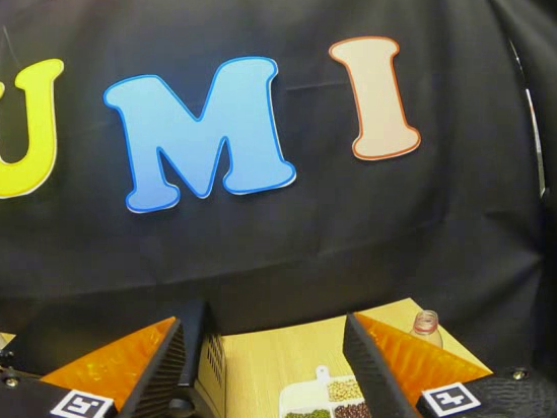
How far does pixel [242, 50] lie from the point of view of this shot (meters)? 0.541
I need to know which of pixel [226, 138] and the dish @ [327, 412] is farther from the camera. pixel [226, 138]
Which is nearer to us in this shot, the oven @ [205, 382] or pixel [486, 92]? oven @ [205, 382]
What is the distance between the camera and pixel [201, 247] (meters)? 0.608
What's the camera's distance to pixel [306, 315] (meters)? 0.675
